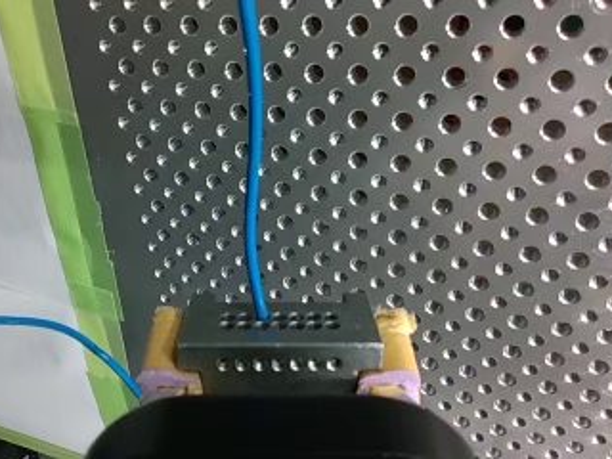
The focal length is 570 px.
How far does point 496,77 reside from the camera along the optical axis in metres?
0.240

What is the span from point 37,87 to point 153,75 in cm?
7.9

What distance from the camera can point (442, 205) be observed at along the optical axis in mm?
278

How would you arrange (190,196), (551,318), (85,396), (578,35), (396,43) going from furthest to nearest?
(85,396)
(190,196)
(551,318)
(396,43)
(578,35)

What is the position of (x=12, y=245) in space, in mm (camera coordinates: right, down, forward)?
(-211, 12, 405)

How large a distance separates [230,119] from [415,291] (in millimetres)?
131

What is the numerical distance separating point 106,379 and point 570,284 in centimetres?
34.0

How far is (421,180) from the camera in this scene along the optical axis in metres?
0.275

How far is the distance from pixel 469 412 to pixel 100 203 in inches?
9.88

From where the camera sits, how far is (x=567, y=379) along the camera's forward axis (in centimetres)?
30.3

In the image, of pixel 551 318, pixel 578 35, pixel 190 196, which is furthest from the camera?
pixel 190 196

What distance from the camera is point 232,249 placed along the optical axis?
33.1 centimetres

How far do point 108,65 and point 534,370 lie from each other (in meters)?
0.273

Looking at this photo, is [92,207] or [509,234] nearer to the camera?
[509,234]

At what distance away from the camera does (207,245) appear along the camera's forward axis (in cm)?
33.6

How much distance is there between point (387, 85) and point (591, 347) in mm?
162

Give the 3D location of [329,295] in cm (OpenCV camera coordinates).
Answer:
(1.3, 3.7, 32.5)

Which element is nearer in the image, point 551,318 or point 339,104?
point 339,104

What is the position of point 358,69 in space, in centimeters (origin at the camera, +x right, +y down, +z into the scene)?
(2.3, -7.0, 25.8)

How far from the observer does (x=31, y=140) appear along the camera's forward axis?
13.39 inches

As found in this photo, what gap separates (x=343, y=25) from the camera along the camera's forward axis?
9.74 inches

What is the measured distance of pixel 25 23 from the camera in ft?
0.979

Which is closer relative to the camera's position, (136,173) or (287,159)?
(287,159)
